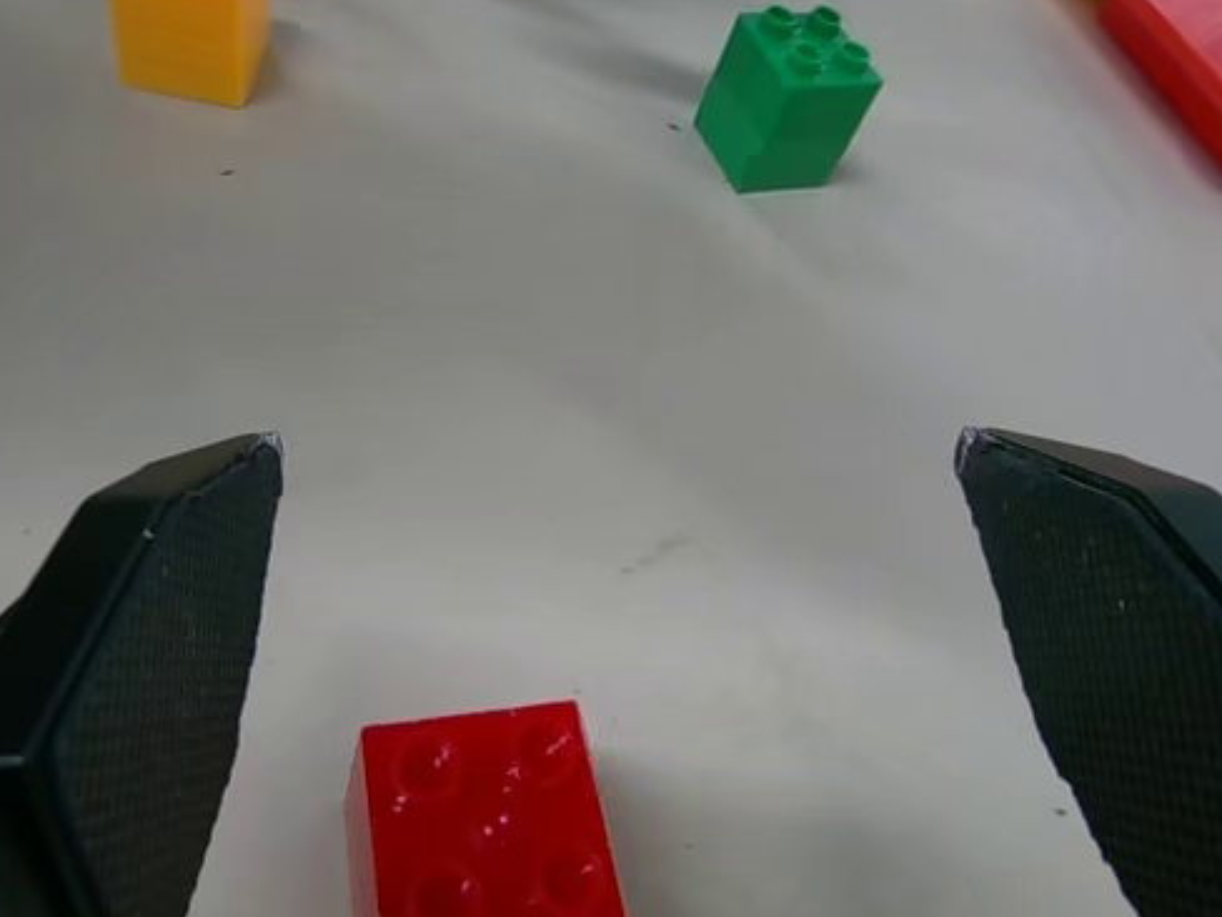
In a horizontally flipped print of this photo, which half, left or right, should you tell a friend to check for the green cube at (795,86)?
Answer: left
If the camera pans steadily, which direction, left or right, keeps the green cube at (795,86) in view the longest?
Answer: right
